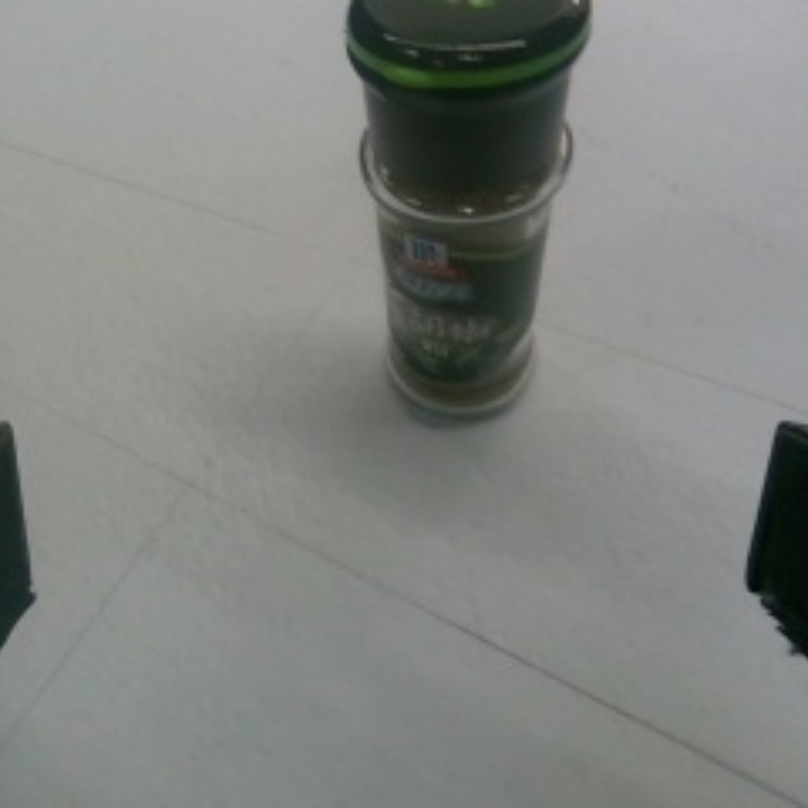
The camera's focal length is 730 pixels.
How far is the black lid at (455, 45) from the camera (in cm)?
11.8
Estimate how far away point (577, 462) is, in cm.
19.3
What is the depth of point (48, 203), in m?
0.282
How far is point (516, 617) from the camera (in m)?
0.173
